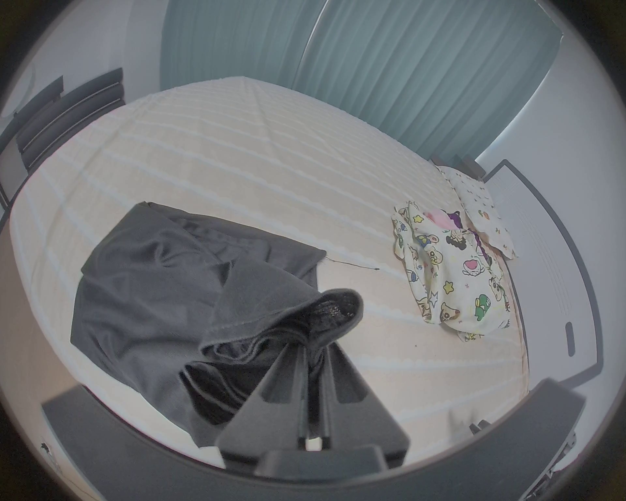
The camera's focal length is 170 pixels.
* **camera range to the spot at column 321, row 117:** 62.4 cm
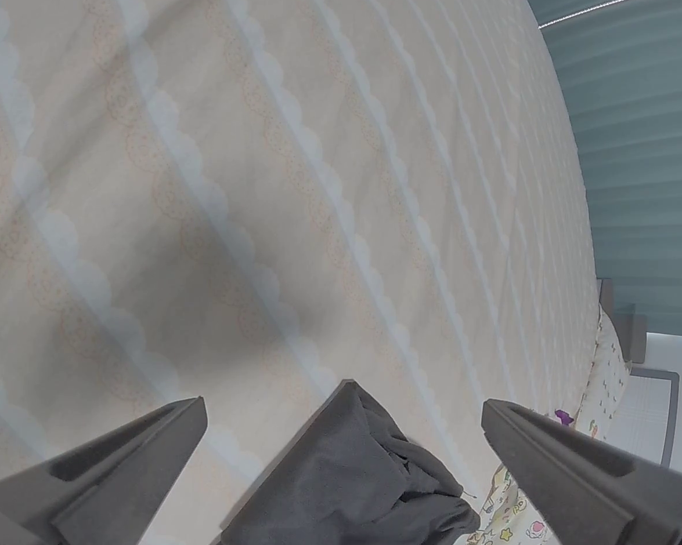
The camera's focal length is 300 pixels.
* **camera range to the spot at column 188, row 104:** 14.1 cm
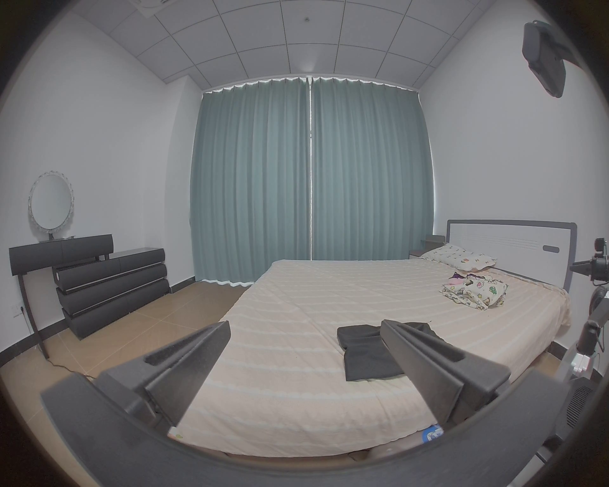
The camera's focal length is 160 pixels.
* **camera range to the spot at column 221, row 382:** 28.1 cm
